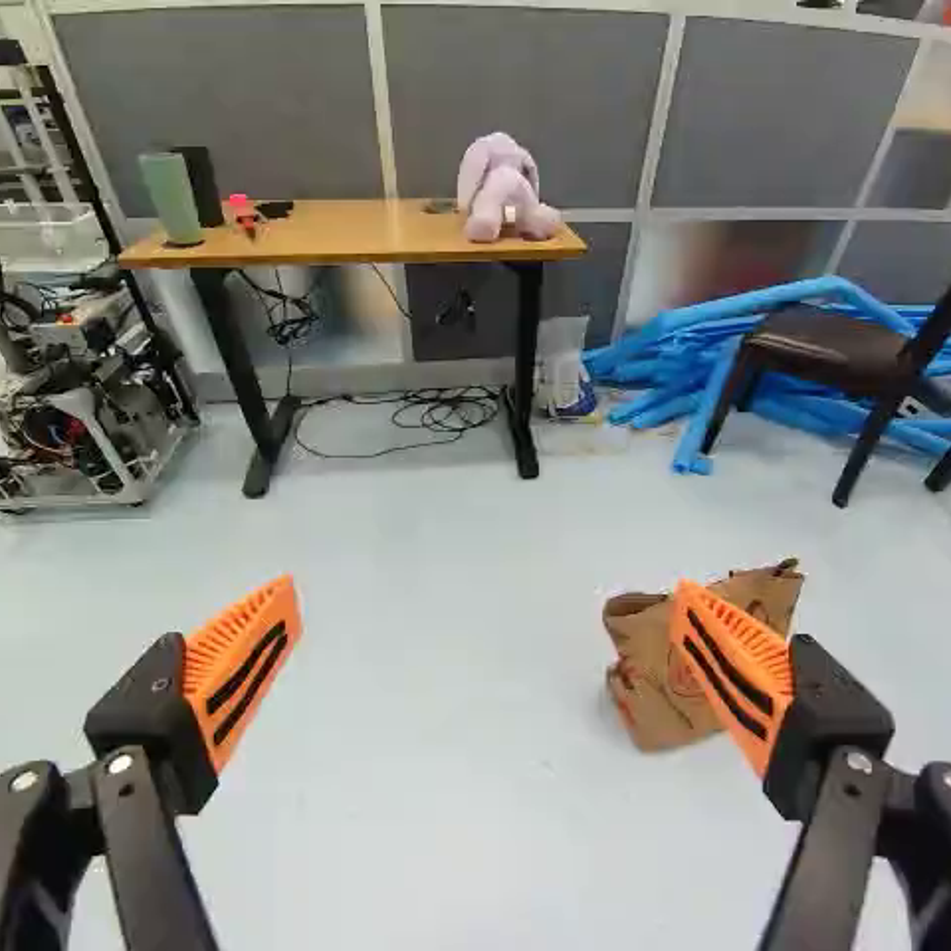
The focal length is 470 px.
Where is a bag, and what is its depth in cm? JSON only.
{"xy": [656, 694], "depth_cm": 87.7}
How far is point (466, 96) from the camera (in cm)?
133.9
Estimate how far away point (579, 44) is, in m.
1.293
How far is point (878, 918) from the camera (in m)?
0.736
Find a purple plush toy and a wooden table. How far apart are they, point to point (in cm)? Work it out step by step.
Purple plush toy: pixel (506, 189), depth ≈ 110.9 cm
Wooden table: pixel (353, 238), depth ≈ 116.3 cm
Difference in the image plane ≈ 38.4 cm
Depth difference = 116.3 − 110.9 = 5.4 cm
Distance = √(difference in the image plane² + depth difference²) = √(38.4² + 5.4²) = 38.8 cm
